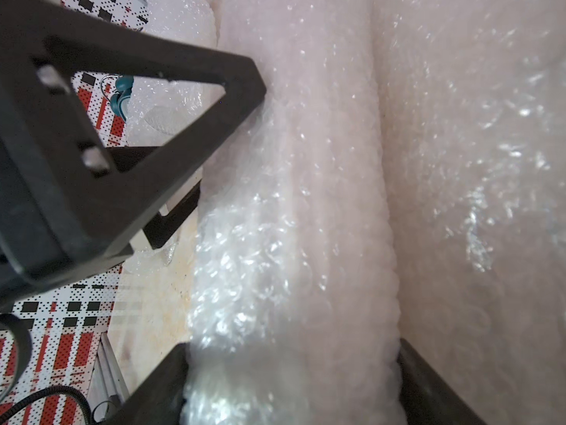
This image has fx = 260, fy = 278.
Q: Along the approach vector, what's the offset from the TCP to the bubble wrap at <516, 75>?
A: around 5.7 cm
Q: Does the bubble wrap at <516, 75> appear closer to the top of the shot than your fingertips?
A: yes
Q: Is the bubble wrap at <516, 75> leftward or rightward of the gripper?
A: right
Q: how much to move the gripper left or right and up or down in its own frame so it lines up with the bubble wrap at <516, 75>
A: right by 9.2 cm, then up by 8.8 cm
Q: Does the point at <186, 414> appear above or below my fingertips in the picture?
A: below
